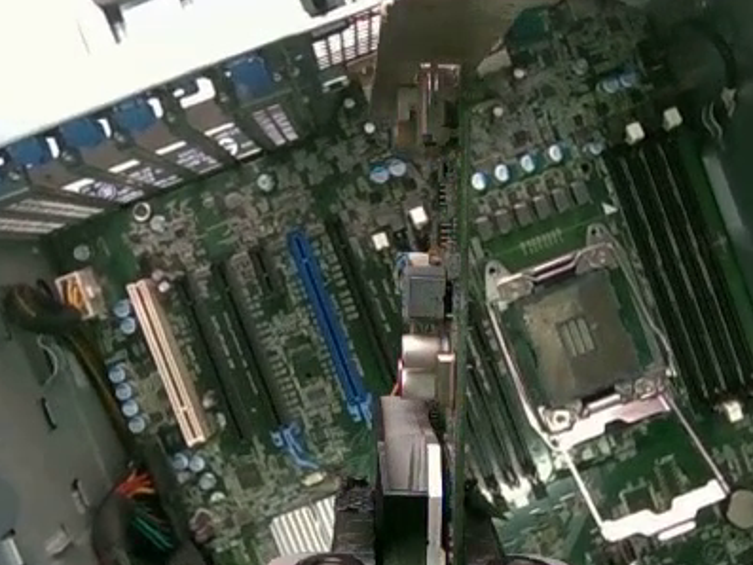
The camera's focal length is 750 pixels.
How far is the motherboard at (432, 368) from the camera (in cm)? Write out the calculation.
Actual size: about 30.7 cm
Opposite edges: (171, 479), (727, 245)
Size in pixels = sqrt((727 - 171)^2 + (479 - 245)^2) = 603 px
Distance from the camera = focal length * actual size / size in pixels = 750 * 30.7 / 603 = 38.2 cm
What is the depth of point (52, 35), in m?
0.395
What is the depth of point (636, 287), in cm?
38.0
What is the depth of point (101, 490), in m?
0.344
